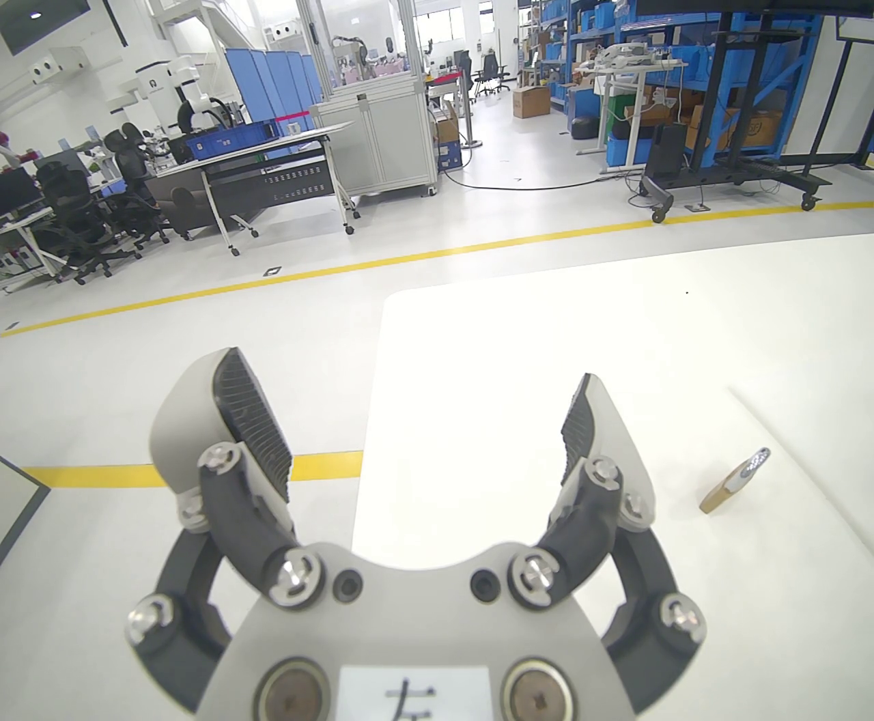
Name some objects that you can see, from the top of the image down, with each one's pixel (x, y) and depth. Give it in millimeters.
- small white desk: [609, 75], 2413 mm
- black office chair: [490, 80], 5486 mm
- cardboard box: [528, 102], 4605 mm
- cardboard box: [447, 130], 3105 mm
- blue plastic bin: [220, 142], 2173 mm
- blue plastic bin: [616, 149], 2571 mm
- blue plastic bin: [449, 156], 3262 mm
- black wheeled stand: [737, 168], 1872 mm
- small white desk: [474, 385], 370 mm
- small brown silver tool: [744, 472], 208 mm

